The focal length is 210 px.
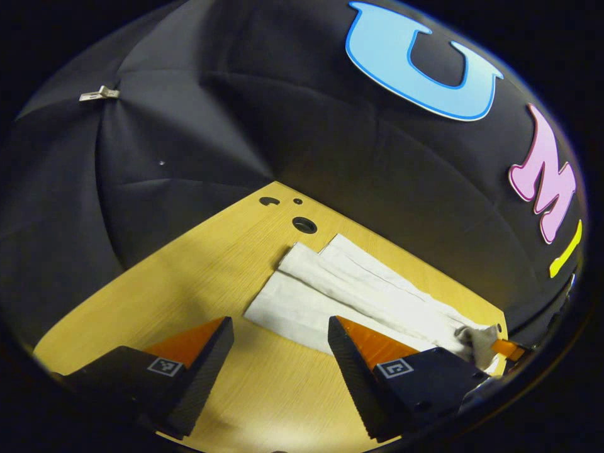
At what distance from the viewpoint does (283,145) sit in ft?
1.417

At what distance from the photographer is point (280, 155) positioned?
45.8 centimetres

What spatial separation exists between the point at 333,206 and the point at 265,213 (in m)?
0.197

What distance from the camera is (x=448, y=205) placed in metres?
0.350

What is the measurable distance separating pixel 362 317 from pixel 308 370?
0.122 metres

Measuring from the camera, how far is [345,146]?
37.3 cm

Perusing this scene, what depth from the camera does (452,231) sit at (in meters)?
0.385

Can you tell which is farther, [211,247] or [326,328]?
[211,247]

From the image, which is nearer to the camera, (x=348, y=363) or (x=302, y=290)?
(x=348, y=363)

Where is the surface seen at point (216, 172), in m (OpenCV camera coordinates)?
(-0.227, -0.169, 0.492)

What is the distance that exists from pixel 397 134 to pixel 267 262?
34.0 centimetres

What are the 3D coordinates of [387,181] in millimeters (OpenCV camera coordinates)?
(182, -107, 389)

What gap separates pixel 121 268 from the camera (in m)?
0.408

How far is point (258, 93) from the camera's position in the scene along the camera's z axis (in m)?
0.332

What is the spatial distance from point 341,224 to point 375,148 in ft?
0.716

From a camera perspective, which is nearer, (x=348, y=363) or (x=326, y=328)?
(x=348, y=363)

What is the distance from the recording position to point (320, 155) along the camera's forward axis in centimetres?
41.5

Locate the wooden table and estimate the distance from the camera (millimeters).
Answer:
[182,277], 208 millimeters
